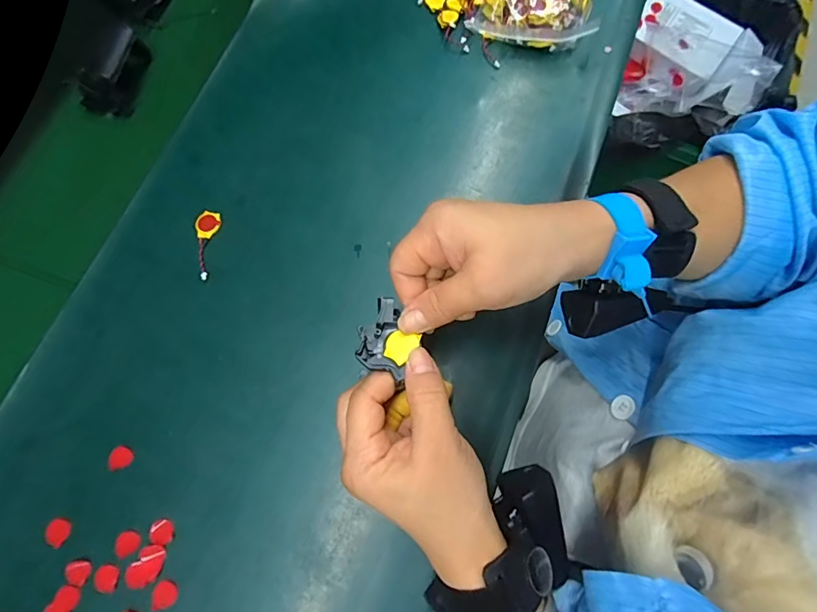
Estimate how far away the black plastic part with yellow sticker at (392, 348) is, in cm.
27.6
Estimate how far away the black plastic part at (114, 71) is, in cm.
41.6
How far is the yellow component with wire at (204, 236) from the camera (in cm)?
36.8
